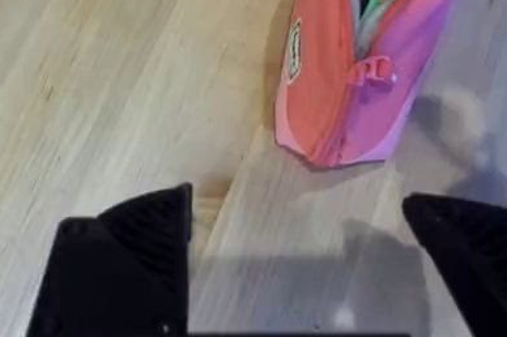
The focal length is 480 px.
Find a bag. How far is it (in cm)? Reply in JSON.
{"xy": [354, 62], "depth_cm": 24.6}
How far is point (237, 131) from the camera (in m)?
0.327
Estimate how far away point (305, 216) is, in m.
0.309
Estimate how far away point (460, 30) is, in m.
0.338
